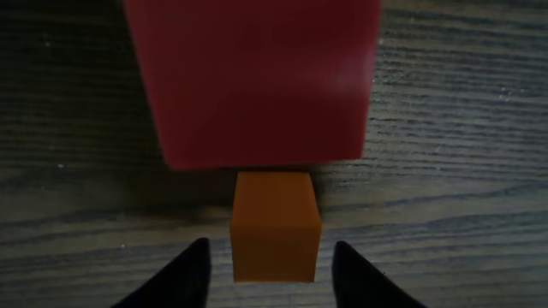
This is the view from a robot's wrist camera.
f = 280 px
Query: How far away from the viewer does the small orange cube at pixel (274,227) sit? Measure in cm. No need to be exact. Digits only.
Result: 8
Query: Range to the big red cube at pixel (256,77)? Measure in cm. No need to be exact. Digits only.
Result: 6
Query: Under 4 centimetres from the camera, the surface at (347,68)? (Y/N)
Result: N
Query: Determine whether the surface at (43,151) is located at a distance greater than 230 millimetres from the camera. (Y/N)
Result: N
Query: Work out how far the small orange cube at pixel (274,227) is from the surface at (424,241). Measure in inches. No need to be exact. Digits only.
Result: 3
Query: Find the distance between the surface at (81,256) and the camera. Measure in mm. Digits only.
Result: 119
